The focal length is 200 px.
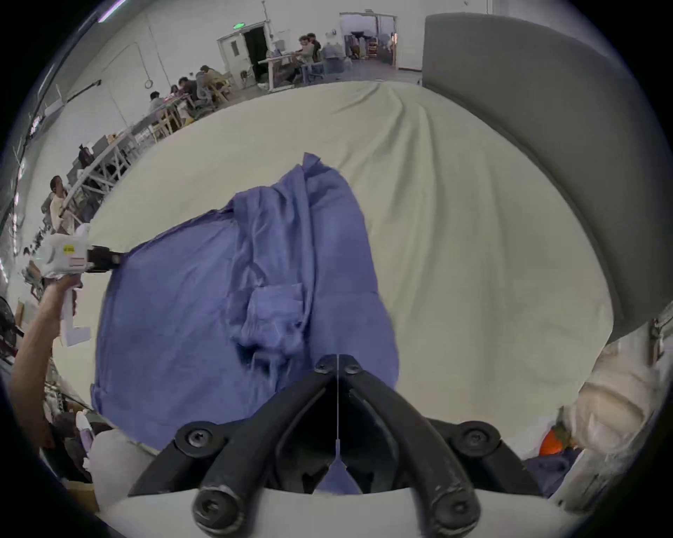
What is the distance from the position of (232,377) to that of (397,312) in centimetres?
19.0

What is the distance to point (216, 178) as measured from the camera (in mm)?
363

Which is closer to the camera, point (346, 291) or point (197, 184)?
point (346, 291)

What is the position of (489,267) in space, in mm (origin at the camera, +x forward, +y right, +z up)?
(210, 199, 2)

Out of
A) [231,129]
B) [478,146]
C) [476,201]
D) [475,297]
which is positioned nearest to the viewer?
[475,297]

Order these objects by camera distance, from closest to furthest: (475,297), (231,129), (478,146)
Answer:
(475,297) < (478,146) < (231,129)

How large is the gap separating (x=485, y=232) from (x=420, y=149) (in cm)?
22.8

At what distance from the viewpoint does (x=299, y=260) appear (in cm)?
22.7

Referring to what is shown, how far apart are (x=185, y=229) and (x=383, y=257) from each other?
0.337m

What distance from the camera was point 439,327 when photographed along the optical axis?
0.186m

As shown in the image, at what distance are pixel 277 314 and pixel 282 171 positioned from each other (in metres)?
0.270

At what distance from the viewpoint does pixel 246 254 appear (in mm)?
237

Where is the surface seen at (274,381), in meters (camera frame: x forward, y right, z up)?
(0.155, -0.056, -0.101)

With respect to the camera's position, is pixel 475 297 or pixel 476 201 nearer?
pixel 475 297

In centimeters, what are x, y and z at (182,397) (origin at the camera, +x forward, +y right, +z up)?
(16.1, -19.0, -15.8)

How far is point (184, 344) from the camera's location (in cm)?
19.6

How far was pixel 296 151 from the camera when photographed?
368mm

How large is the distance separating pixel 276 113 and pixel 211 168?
13.77 inches

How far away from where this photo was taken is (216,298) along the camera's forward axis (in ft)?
0.726

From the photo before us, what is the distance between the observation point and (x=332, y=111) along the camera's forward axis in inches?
19.40

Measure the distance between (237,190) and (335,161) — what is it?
19.1cm

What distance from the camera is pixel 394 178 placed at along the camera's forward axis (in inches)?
11.74
